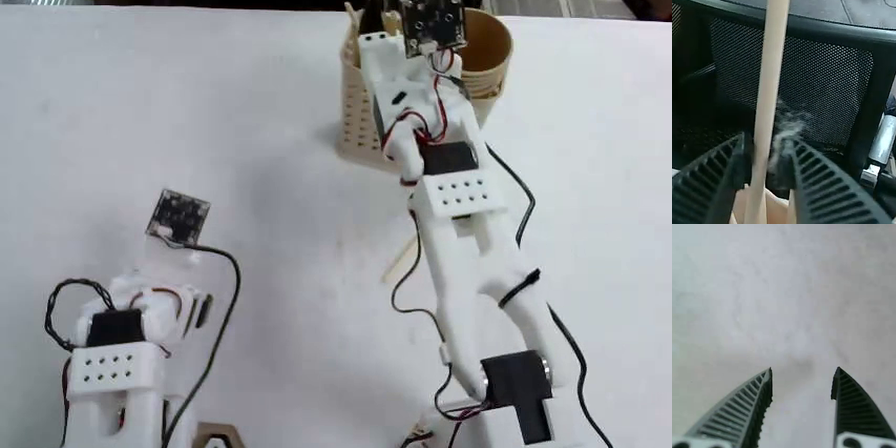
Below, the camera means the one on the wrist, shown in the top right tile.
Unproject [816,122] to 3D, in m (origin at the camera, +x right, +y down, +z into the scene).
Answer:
(0.059, 0.019, 0.620)

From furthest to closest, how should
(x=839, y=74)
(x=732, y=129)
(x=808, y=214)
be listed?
(x=732, y=129)
(x=839, y=74)
(x=808, y=214)

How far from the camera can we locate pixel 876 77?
484 millimetres

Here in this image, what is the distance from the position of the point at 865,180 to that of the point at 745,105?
0.896ft

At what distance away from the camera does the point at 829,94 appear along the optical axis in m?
0.559

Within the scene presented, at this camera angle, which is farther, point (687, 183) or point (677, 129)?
point (677, 129)

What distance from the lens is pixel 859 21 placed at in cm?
63.1

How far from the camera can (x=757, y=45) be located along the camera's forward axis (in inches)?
22.80

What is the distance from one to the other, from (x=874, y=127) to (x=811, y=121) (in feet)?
0.369

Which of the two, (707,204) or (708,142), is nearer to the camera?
(707,204)

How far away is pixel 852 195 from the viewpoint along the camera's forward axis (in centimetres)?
9.8

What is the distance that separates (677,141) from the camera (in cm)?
78.3

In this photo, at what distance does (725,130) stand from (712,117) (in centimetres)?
4.2

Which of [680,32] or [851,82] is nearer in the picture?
[851,82]

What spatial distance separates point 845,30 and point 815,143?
281mm

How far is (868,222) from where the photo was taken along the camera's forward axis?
0.292 ft

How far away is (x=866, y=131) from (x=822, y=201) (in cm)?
49.8

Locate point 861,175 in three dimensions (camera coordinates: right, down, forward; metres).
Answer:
(0.143, 0.117, 0.656)

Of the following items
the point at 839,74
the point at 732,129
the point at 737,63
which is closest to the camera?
the point at 839,74

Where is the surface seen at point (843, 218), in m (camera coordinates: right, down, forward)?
(0.015, 0.027, 0.090)

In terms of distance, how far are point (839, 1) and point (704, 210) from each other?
0.590m

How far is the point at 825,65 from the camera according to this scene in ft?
1.689

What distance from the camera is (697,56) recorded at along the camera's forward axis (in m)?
0.677
